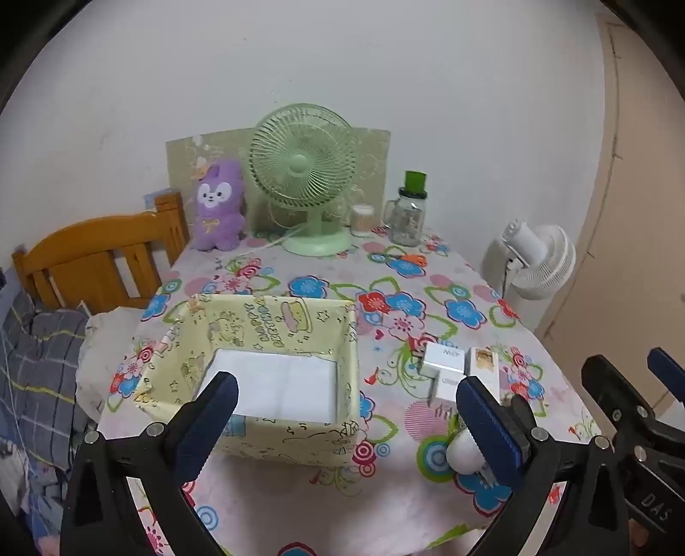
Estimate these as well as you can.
Need the camera-distance difference: pixel (215, 207) minus pixel (363, 320). (in metres) Number only.
0.118
How far does the camera sit from pixel (394, 212) in metres? Number only.
0.620
Find the distance between pixel (160, 338) and the camera. (in metres) Number only.
0.343
How much larger is the depth of pixel (534, 192) than that of pixel (192, 234) in metres? Number only.
0.118
